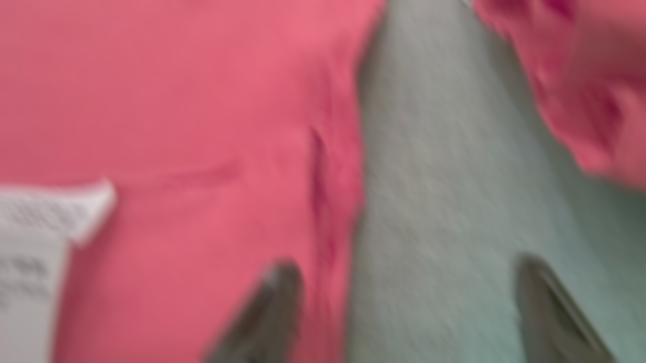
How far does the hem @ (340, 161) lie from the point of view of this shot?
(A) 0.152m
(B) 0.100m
A
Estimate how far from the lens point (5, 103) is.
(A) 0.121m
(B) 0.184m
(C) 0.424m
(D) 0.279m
B
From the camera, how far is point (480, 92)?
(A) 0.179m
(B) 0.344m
A
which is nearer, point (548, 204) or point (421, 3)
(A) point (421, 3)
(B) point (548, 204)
B
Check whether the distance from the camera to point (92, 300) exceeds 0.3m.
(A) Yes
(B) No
B
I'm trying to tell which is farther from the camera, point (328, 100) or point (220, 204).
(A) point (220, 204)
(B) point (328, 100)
B
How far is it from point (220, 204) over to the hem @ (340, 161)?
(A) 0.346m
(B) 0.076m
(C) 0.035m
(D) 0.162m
C
